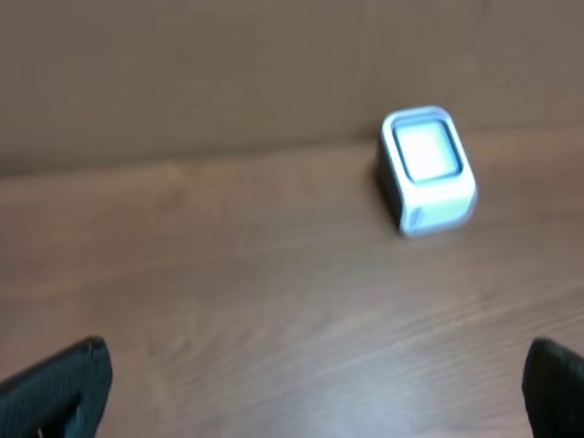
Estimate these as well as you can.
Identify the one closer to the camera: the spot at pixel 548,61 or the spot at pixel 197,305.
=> The spot at pixel 197,305
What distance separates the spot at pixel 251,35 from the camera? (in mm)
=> 433 millimetres
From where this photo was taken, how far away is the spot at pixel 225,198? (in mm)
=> 509 millimetres
